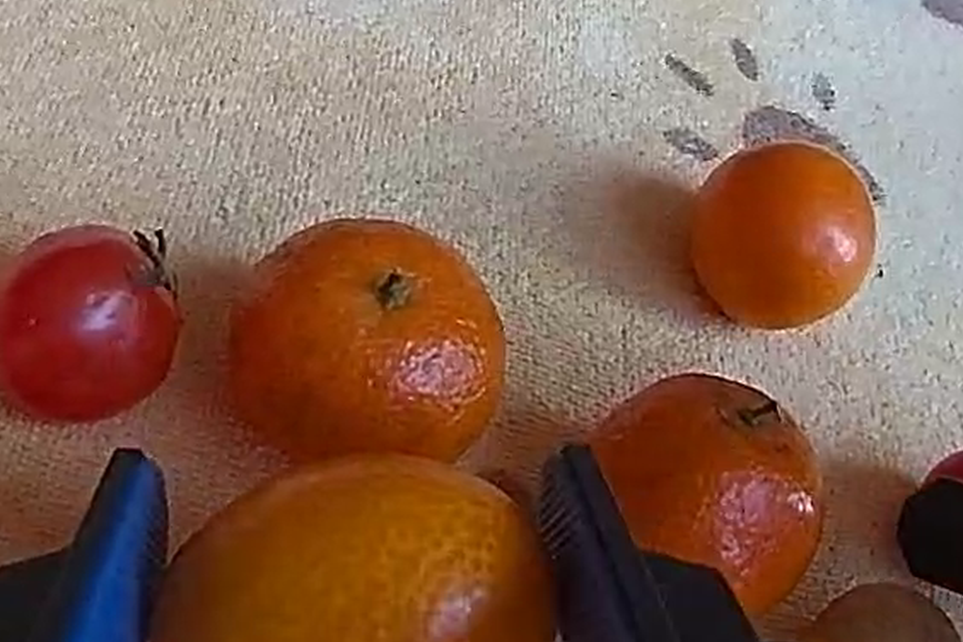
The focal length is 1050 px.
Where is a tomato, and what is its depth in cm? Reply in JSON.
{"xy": [82, 321], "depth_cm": 13.9}
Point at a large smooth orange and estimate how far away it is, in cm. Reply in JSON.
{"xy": [357, 624], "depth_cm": 9.7}
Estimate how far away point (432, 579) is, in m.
0.100
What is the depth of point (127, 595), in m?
0.101
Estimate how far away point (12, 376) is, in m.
0.139
